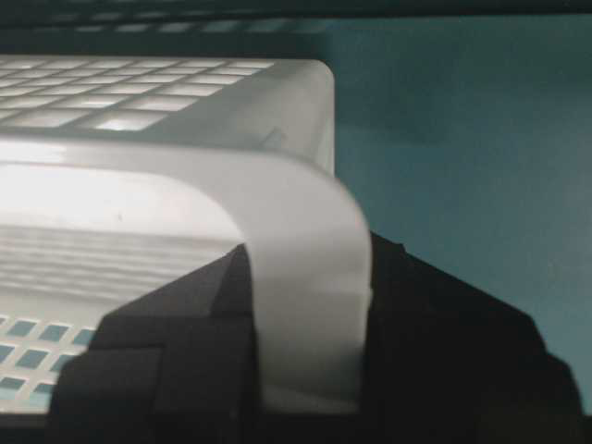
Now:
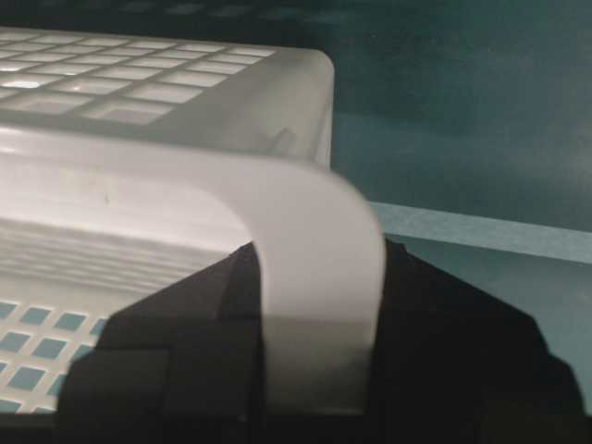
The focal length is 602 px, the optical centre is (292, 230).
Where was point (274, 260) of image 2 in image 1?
moved
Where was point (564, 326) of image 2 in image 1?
out of view
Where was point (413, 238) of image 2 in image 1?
out of view
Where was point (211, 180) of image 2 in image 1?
moved
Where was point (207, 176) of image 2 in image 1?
moved
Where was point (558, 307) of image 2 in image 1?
out of view
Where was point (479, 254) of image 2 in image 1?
out of view
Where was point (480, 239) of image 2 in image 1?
out of view
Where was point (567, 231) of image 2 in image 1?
out of view
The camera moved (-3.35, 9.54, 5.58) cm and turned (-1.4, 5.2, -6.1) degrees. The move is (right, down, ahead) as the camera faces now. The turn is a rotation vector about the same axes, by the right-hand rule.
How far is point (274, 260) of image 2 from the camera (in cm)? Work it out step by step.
Match in image 1: it moved, so can't triangulate
Estimated depth ≈ 9.2 cm
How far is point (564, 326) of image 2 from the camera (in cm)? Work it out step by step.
Match in image 1: out of view, so can't triangulate
Estimated depth ≈ 21.8 cm
